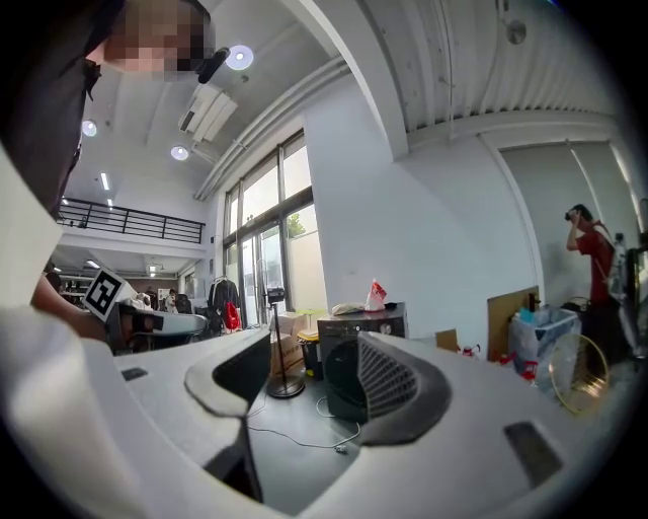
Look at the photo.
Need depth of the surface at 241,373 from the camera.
Approximately 6 centimeters
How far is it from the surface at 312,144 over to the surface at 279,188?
Approximately 115 centimeters
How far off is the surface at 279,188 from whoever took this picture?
Approximately 307 centimeters
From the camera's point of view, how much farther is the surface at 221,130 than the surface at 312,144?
Approximately 74 centimeters
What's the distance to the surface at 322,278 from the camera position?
Approximately 241 centimeters
